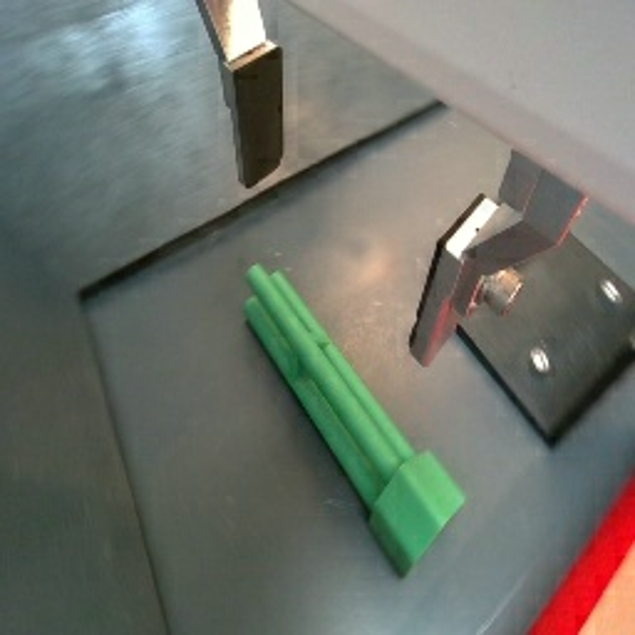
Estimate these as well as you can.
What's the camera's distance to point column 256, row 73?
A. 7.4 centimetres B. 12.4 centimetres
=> B.
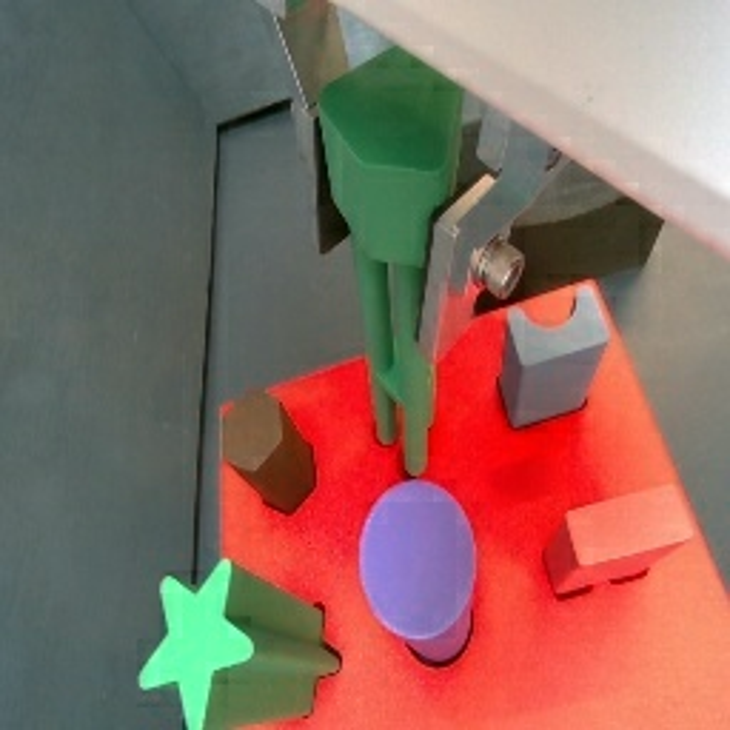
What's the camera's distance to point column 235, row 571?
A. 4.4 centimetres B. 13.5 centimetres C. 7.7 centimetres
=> B.
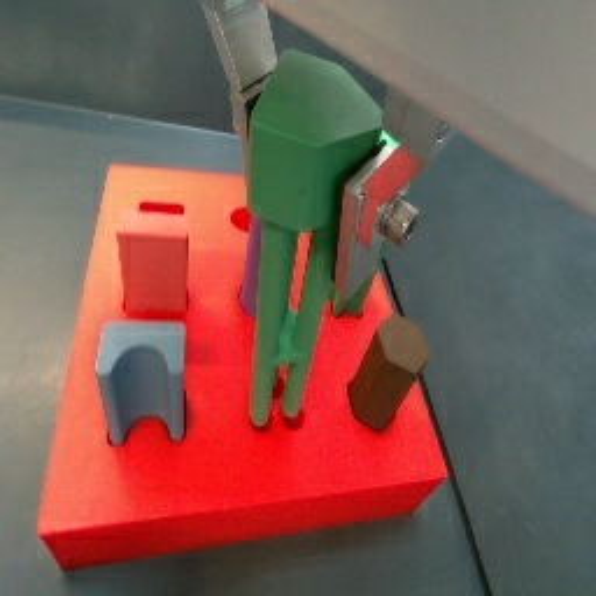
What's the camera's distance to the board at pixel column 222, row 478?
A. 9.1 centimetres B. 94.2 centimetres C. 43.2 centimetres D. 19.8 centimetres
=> D.
